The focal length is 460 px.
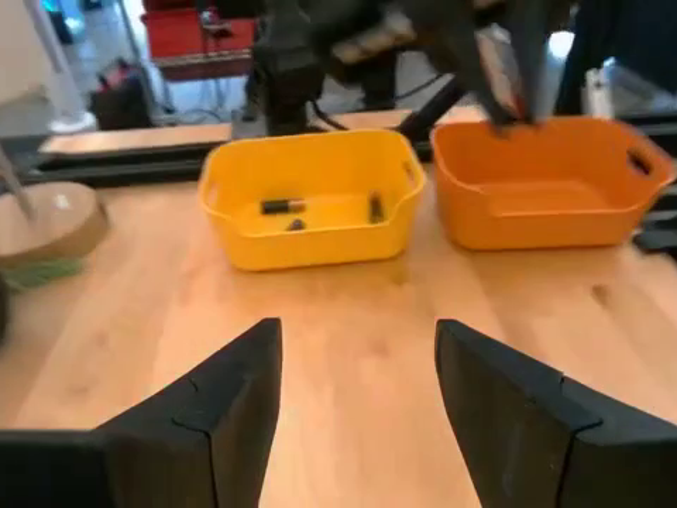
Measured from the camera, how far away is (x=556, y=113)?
0.585 m

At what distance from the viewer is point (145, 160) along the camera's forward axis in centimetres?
61.5

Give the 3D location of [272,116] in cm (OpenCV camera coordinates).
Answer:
(-8.2, -17.1, 56.7)

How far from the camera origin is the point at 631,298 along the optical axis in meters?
0.403

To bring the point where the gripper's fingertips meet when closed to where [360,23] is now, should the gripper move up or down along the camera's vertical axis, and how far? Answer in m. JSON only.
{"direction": "up", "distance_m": 0.146}

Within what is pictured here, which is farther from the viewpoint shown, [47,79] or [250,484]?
[47,79]

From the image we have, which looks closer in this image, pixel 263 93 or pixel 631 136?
pixel 631 136

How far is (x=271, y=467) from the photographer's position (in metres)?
0.297

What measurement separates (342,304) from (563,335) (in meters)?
0.185

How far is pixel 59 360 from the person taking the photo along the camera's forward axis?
370mm

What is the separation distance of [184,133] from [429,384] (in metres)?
0.545

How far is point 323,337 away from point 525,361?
308 mm

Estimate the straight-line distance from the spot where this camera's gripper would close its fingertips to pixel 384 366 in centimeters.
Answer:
25.8

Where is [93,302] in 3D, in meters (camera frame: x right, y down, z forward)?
(-0.232, 0.046, 0.423)

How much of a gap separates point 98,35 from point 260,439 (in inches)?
166.60

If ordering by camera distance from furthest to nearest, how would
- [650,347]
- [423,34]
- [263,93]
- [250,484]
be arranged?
[263,93], [650,347], [423,34], [250,484]

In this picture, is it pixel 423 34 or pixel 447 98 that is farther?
pixel 447 98

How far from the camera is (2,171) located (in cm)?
45.0

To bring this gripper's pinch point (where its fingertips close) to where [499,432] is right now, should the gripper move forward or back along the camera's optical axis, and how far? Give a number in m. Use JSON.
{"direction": "back", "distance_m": 0.031}

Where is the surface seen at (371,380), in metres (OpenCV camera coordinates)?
(0.025, 0.096, 0.346)

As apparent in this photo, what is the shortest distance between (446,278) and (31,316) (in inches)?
15.22

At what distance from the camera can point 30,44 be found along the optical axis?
38.4cm

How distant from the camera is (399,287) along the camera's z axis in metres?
0.425

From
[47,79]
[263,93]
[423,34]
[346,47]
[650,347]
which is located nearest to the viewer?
[423,34]

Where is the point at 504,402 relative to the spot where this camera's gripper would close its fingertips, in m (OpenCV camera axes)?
(0.021, 0.005, -0.033)

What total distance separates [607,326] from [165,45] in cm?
243.4

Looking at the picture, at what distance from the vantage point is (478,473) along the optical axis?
0.286ft
